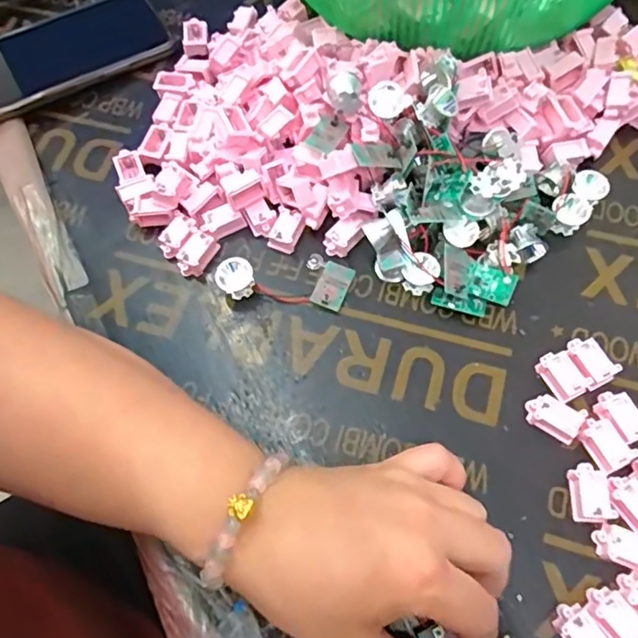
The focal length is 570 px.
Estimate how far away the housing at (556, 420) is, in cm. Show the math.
Edge pixels: (525, 403), (580, 431)
True size ≈ 3.5 cm
Size in pixels = √((580 − 525)² + (431 − 403)²) = 62 px
Distance from the camera = focal length × true size ÷ size in pixels = 570 × 3.5 ÷ 62 = 32.2 cm
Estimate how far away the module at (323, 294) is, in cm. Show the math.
Edge pixels: (214, 272), (349, 288)
True size ≈ 8.6 cm
Size in pixels = √((349 − 214)² + (288 − 272)²) = 136 px
Distance from the camera = focal length × true size ÷ size in pixels = 570 × 8.6 ÷ 136 = 36.0 cm
